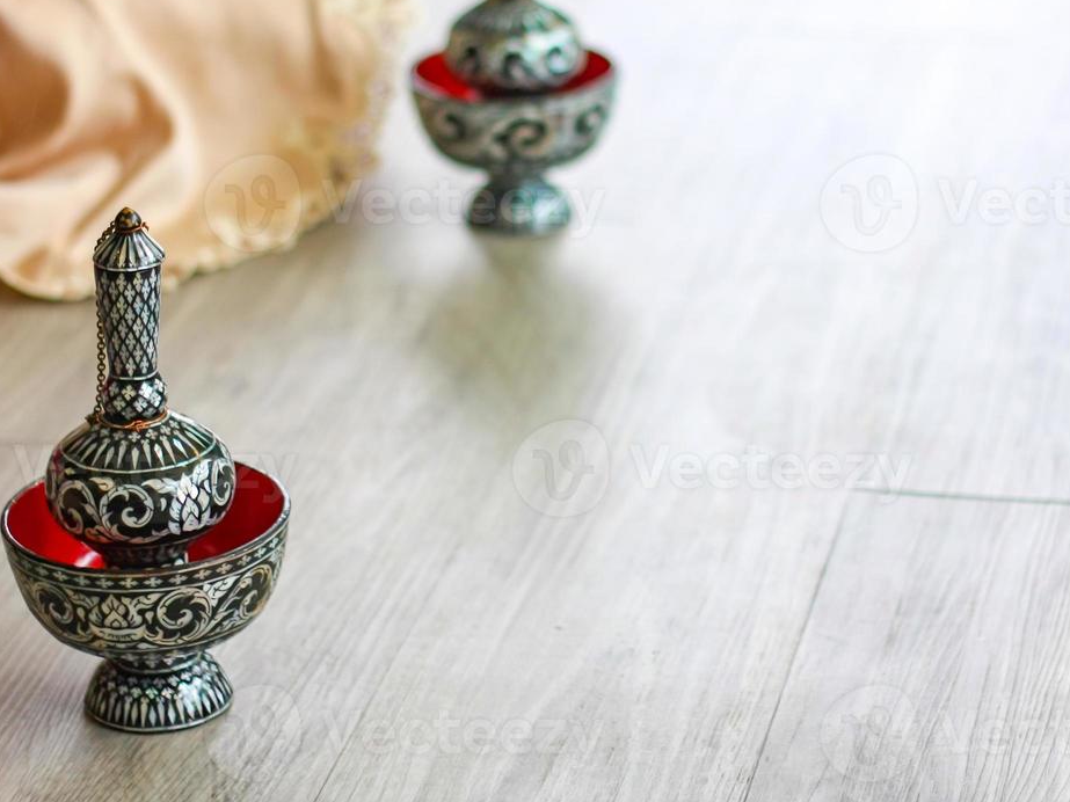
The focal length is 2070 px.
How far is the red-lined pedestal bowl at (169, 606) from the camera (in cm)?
131.9
